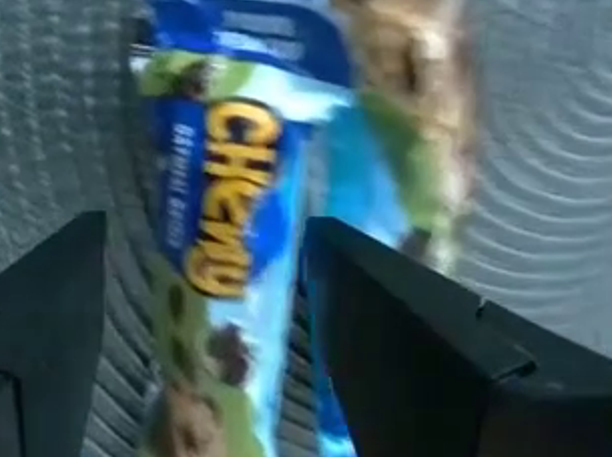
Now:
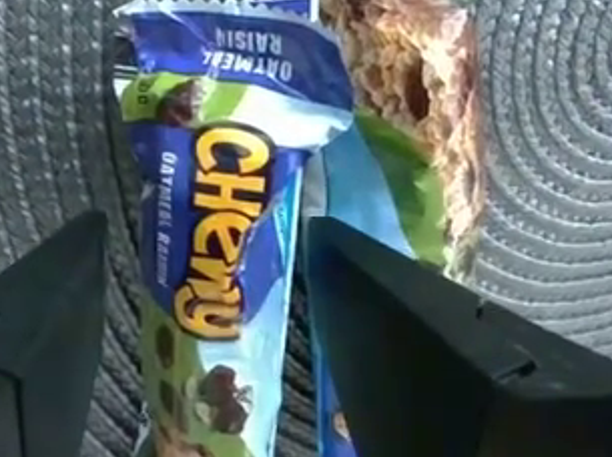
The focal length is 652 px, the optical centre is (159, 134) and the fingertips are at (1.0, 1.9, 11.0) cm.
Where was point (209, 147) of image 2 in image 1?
[220, 120]
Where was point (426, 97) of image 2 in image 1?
[422, 75]
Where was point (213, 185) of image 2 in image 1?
[224, 154]
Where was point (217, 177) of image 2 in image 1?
[228, 147]
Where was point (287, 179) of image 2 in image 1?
[294, 151]
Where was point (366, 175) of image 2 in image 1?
[366, 148]
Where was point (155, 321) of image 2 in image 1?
[167, 282]
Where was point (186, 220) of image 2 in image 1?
[198, 187]
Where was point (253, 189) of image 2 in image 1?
[262, 159]
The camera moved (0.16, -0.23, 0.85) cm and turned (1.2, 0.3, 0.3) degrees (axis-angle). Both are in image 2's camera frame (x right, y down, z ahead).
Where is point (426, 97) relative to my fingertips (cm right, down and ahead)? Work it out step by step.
Match in image 1: (422, 75)
Lens distortion: small
Corrected for the turn = (422, 75) rotated by (-1.2, -0.3, -0.3) degrees = (417, 87)
Shift in y = 87 − 97 = -10 px
Pixels from centre = 87 − 134 = -47 px
Depth = (focal length × move down − pixels from centre × move ahead) / shift = (652 × (-0.23) − (-47) × 0.85) / (-10) = (-149.96 − (-39.95)) / (-10) = -110.01 / (-10) = 11.0 cm
Right of the camera = (x − centre x) × depth / focal length = (426 − 159) × 11.0 / 652 = 4.5 cm
Down from the camera = (y − centre y) × depth / focal length = (97 − 134) × 11.0 / 652 = -0.6 cm
Offset = (right, down, depth) − fingertips = (4.5, -0.6, 11.0) − (1.0, 1.9, 11.0) = (3.5, -2.5, 0.0) cm
Is that point where the fingertips would close? no
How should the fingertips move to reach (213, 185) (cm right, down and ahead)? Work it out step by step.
Match in image 1: (224, 154)
Lens distortion: small
Corrected for the turn = (224, 154) rotated by (-1.2, -0.3, -0.3) degrees = (221, 167)
Shift in y = 167 − 185 = -18 px
Pixels from centre = 167 − 134 = 33 px
Depth = (focal length × move down − pixels from centre × move ahead) / shift = (652 × (-0.23) − 33 × 0.85) / (-18) = (-149.96 − 28.05) / (-18) = -178.01 / (-18) = 9.9 cm
Right of the camera = (x − centre x) × depth / focal length = (213 − 159) × 9.9 / 652 = 0.8 cm
Down from the camera = (y − centre y) × depth / focal length = (185 − 134) × 9.9 / 652 = 0.8 cm
Offset = (right, down, depth) − fingertips = (0.8, 0.8, 9.9) − (1.0, 1.9, 11.0) = (-0.2, -1.1, -1.1) cm
Is that point where the fingertips would close? maybe
